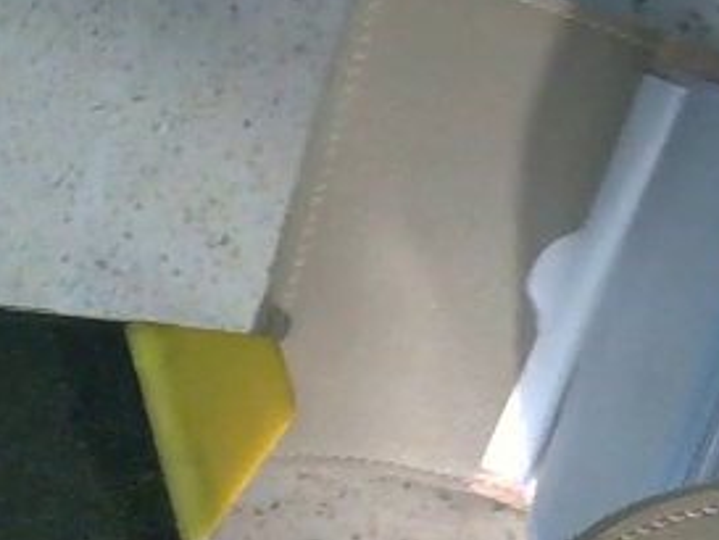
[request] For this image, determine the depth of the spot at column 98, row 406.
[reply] 15.1 centimeters
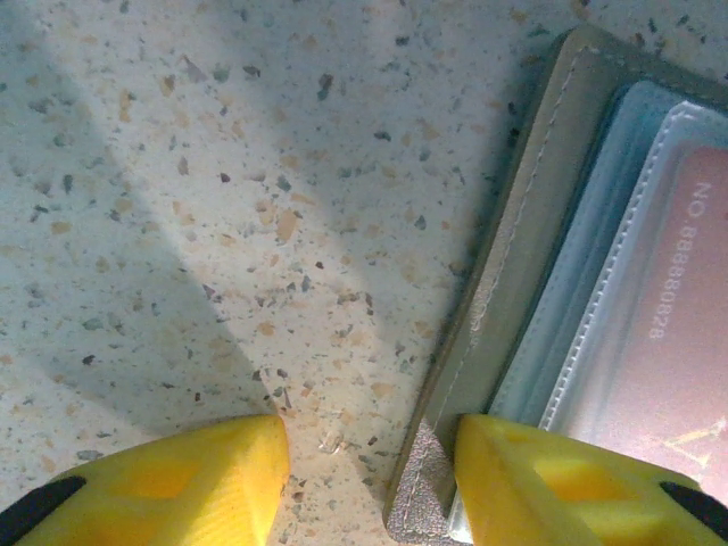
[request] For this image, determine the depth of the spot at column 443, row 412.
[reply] 9.0 centimeters
